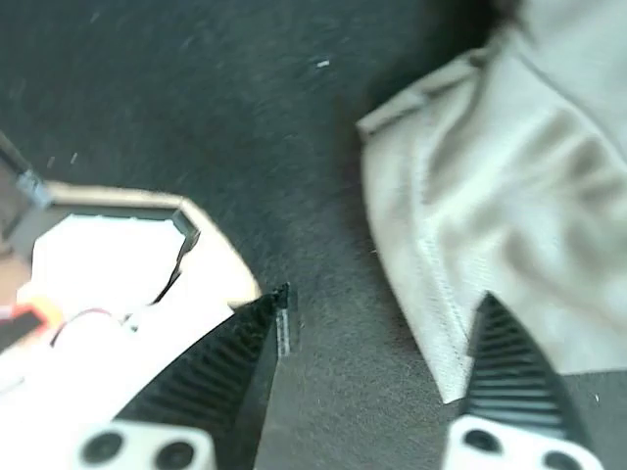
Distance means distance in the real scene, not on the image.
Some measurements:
The segment joining pixel <475, 25> and pixel <385, 104> has a length of 3.3 cm.
The segment joining pixel <264, 309> and pixel <543, 245> has a length of 9.7 cm.
The segment joining pixel <20, 80> and pixel <128, 150> has a length of 4.1 cm.
Pixel <385, 104> sits 14.0 cm from the camera.
Of the pair pixel <264, 309> and pixel <20, 80>, the one farther out is pixel <20, 80>.
Of pixel <543, 245> and pixel <475, 25>, the one in front from the camera's view is pixel <475, 25>.
Relative to the camera, pixel <390, 235> sits at a depth of 15.0 cm.
